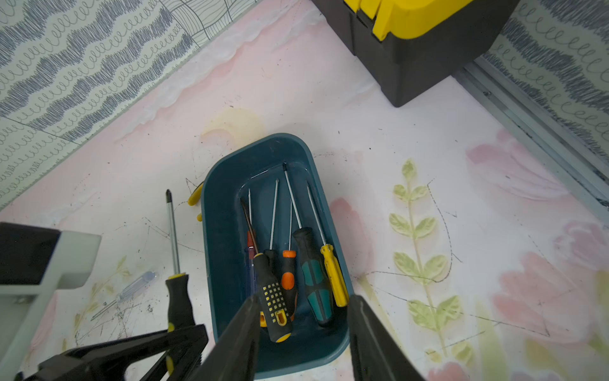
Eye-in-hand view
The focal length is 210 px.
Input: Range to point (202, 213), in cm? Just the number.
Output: 29.6
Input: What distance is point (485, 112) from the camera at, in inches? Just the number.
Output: 11.0
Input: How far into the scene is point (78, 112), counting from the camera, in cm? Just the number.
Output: 48.8
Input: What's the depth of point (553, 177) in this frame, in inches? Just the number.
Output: 9.5
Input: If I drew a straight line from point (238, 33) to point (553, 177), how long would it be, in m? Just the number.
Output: 0.575
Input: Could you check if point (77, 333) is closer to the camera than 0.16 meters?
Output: no
